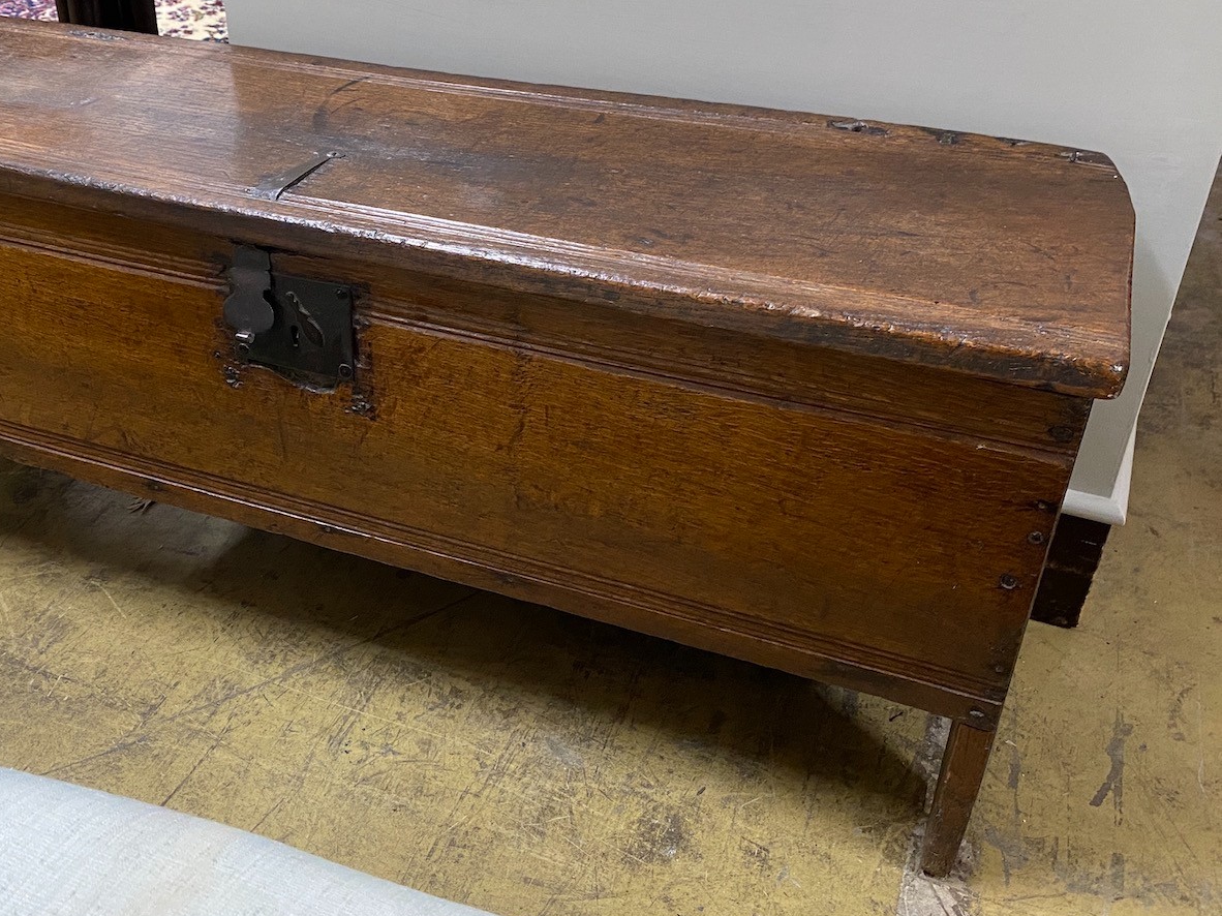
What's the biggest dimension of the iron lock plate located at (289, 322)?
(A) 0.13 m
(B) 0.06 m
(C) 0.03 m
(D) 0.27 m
(A)
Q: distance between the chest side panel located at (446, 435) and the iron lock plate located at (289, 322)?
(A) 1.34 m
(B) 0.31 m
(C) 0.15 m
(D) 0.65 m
(C)
